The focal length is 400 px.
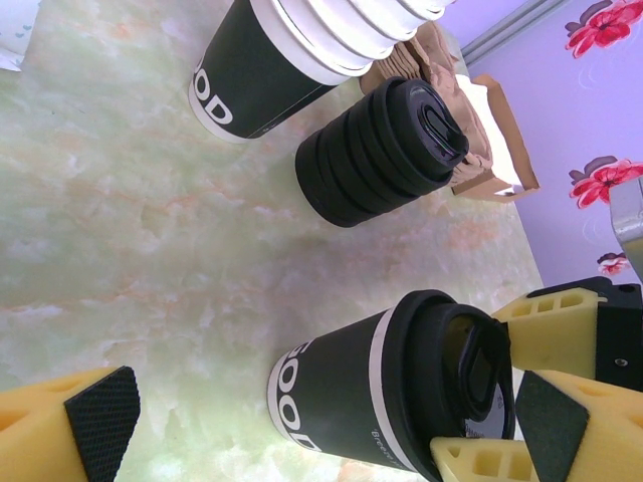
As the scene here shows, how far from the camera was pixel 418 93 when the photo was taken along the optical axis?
0.29 meters

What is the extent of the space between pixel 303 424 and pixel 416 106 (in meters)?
0.22

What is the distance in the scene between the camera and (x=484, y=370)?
0.597 feet

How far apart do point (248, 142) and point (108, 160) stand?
109 millimetres

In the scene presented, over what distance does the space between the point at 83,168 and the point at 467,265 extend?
0.43 metres

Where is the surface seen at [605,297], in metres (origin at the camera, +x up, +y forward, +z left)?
(-0.027, 0.182, -0.132)

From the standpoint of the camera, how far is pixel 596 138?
0.69 m

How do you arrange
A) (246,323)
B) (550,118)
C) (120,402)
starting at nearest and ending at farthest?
1. (120,402)
2. (246,323)
3. (550,118)

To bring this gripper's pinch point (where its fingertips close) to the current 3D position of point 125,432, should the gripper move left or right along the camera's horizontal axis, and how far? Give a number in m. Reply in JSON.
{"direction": "left", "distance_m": 0.046}

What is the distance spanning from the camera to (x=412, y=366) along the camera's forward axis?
6.47 inches

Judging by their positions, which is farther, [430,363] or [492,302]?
[492,302]

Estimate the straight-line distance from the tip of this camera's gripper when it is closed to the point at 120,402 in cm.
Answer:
4.7

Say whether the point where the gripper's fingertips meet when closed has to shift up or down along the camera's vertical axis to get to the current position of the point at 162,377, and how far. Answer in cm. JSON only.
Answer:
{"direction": "down", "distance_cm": 4.2}

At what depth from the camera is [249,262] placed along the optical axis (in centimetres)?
27.0

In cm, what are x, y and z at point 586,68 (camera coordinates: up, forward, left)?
(30.9, 70.3, -47.6)

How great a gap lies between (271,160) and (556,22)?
2.393ft

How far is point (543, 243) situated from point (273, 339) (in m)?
0.66

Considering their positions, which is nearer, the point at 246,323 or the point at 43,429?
the point at 43,429

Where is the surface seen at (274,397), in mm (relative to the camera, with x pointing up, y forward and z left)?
(-95, 238, 28)

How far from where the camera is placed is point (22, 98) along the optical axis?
0.671ft

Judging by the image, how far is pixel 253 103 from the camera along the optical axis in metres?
0.25

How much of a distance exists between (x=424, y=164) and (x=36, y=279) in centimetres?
23.3

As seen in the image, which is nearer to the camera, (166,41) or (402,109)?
(402,109)

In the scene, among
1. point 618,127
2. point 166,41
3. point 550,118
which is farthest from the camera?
point 550,118

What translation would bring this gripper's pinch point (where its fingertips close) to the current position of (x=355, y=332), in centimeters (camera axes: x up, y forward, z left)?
(-1.7, 10.4, -1.6)

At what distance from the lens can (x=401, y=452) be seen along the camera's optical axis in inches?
6.36

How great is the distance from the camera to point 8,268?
6.95 inches
